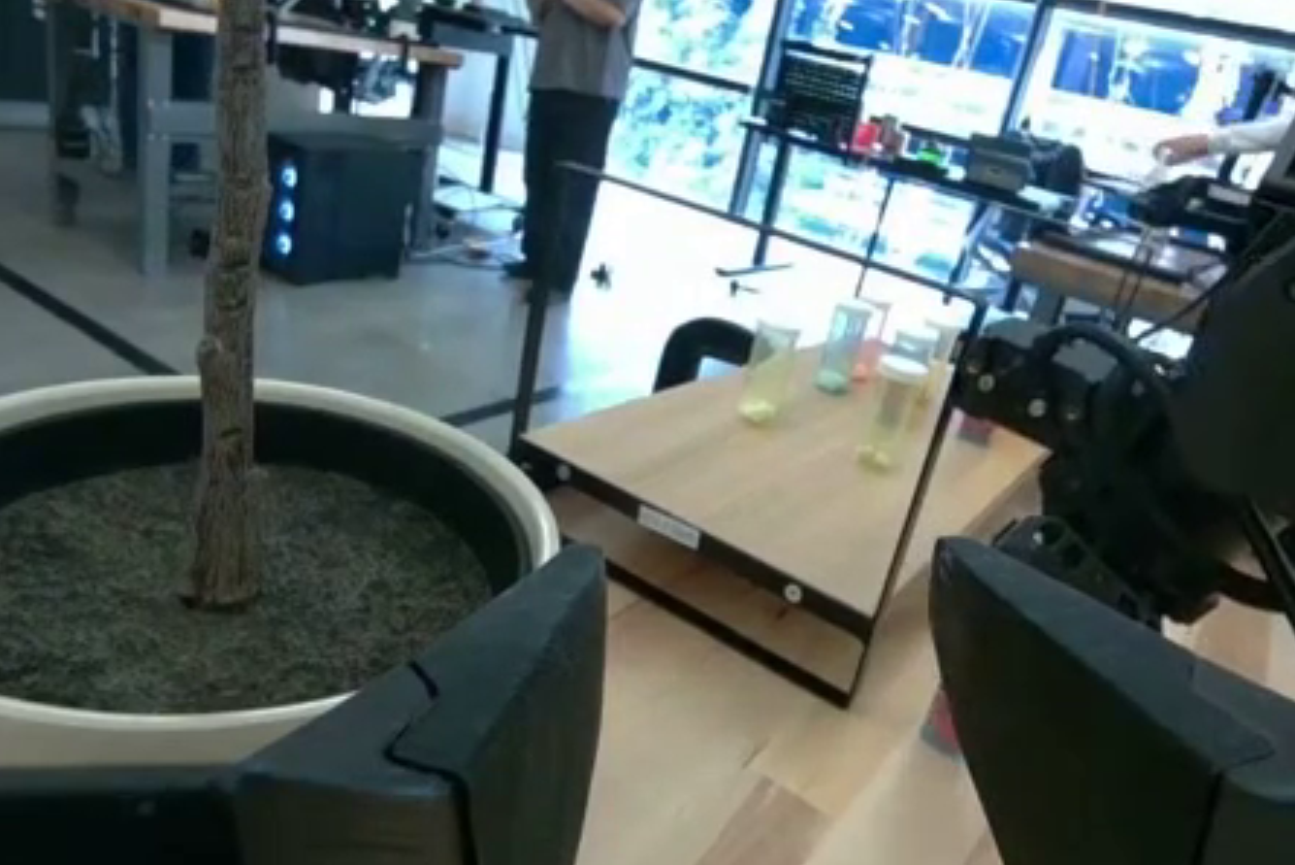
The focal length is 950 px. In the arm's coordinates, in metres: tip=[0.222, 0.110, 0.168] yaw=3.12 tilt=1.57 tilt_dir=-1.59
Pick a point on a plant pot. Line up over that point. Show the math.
Plant pot: pixel (152, 572)
Spot straight below the gripper: below the image
Offset right in the image ~ -0.106 m
Offset up in the image ~ 0.070 m
Image right, in the arm's axes = (cos(yaw), sin(yaw)) = (cos(3.12), sin(3.12)) = (-1.000, 0.022)
Image up, in the arm's axes = (-sin(yaw), cos(yaw)) = (-0.022, -1.000)
Move = offset right * image right + offset up * image up = -0.106 * (-1.000, 0.022) + 0.070 * (-0.022, -1.000) = (0.104, -0.072) m
Goal = tip + move = (0.222, 0.110) + (0.104, -0.072) = (0.326, 0.038) m
Length of the move = sqrt(0.104**2 + (-0.072)**2) = 0.126 m
Lined up before moving (within 0.02 m)? 0.126 >= 0.02, so no
